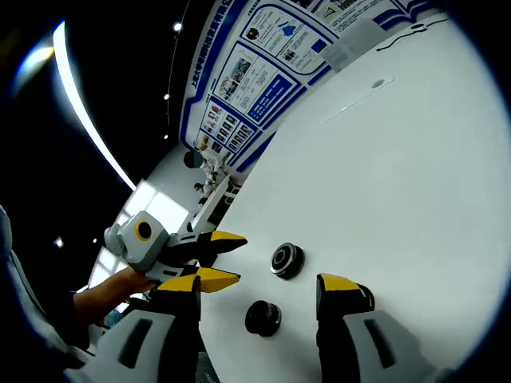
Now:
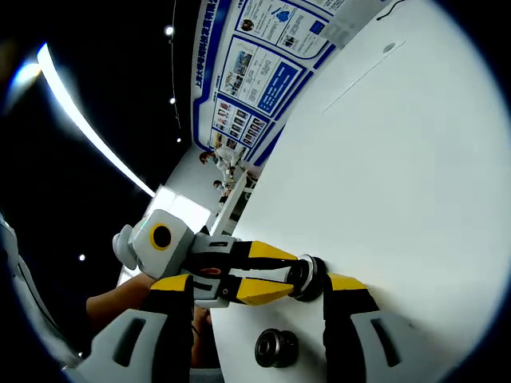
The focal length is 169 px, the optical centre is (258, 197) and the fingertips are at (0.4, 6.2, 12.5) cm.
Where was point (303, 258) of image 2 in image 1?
[286, 245]
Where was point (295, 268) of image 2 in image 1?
[279, 253]
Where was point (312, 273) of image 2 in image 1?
[292, 256]
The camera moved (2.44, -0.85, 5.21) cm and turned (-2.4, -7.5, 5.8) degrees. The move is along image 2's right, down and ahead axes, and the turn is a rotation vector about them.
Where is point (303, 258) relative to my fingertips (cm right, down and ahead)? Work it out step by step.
Same point in image 1: (286, 245)
Lens distortion: too large to triangulate
Estimated depth ~ 14.0 cm
Right of the camera ~ 4.0 cm
Down from the camera ~ 5.5 cm
From the fingertips = (right, down, depth) - fingertips = (4.0, 5.5, 14.0) - (0.4, 6.2, 12.5) = (3.6, -0.7, 1.5) cm
Between the fingers? maybe
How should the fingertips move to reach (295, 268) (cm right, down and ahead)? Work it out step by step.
Same point in image 1: (279, 253)
Lens distortion: too large to triangulate
Estimated depth ~ 14.2 cm
Right of the camera ~ 3.3 cm
Down from the camera ~ 6.5 cm
From the fingertips = (right, down, depth) - fingertips = (3.3, 6.5, 14.2) - (0.4, 6.2, 12.5) = (2.9, 0.3, 1.7) cm
Between the fingers? no
